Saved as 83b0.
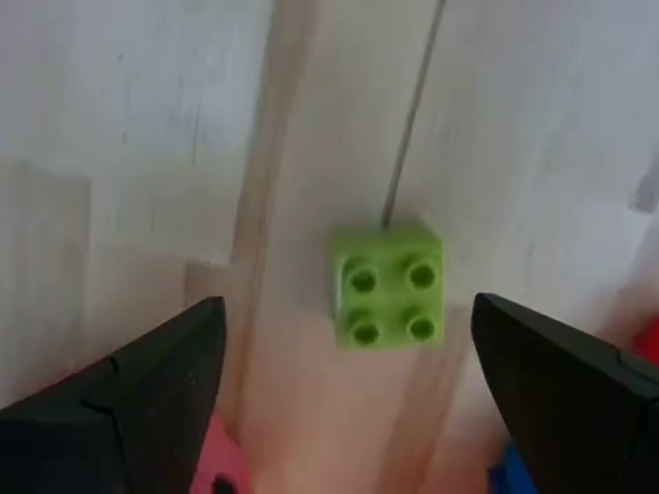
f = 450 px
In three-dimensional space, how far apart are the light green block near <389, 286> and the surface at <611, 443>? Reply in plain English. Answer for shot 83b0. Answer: Just about 7 centimetres.
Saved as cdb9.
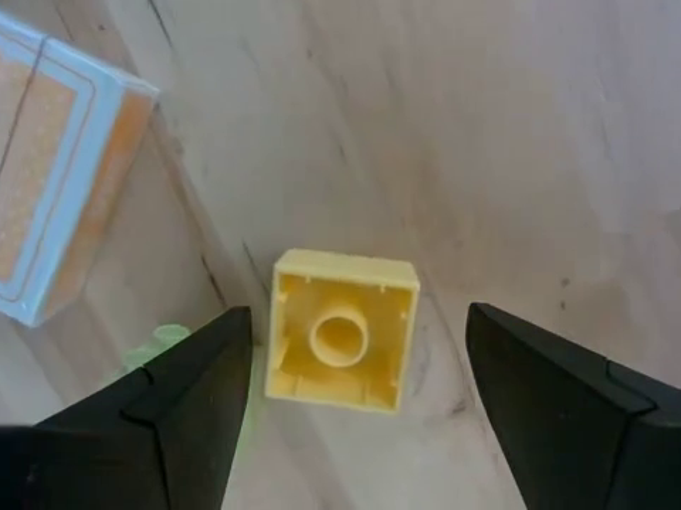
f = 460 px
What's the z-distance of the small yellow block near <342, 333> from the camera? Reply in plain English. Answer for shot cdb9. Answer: Close to 11 centimetres.
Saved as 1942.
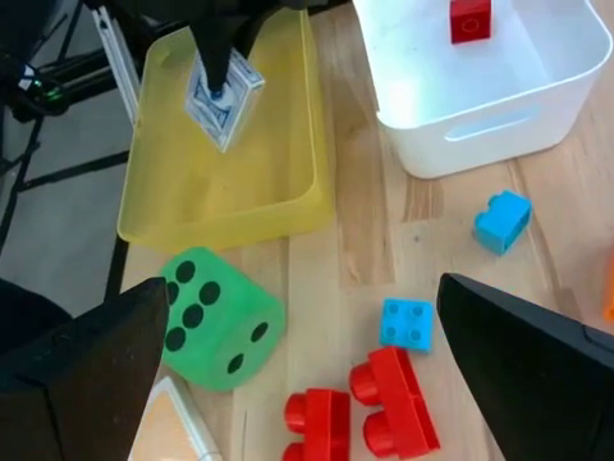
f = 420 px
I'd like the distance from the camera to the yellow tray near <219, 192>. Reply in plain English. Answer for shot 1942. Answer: 42 centimetres, roughly.
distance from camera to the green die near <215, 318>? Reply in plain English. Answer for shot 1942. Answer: Somewhere near 27 centimetres.
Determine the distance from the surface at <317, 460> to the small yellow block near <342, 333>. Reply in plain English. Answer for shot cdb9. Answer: Straight line: 5 centimetres.
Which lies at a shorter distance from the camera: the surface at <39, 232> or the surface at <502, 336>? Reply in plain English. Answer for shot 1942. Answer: It looks like the surface at <502, 336> is nearer.
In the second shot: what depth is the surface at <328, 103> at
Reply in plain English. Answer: Somewhere near 11 centimetres.
